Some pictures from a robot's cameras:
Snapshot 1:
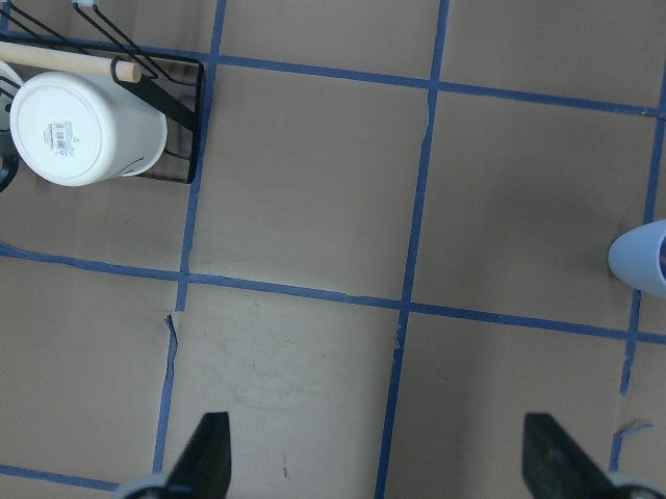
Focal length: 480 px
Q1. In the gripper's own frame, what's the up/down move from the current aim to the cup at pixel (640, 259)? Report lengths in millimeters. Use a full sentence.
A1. Relative to where the jaws point in the wrist view, the cup at pixel (640, 259) is 19 mm up.

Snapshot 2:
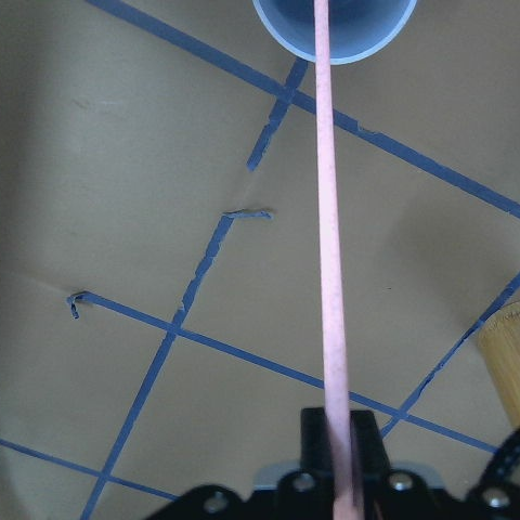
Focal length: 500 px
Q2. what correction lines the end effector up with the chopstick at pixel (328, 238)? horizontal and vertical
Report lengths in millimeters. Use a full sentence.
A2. Getting the TCP in line with the chopstick at pixel (328, 238) takes 1 mm left and 62 mm up.

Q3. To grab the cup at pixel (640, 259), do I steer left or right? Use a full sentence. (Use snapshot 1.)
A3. The cup at pixel (640, 259) is positioned to the gripper's right.

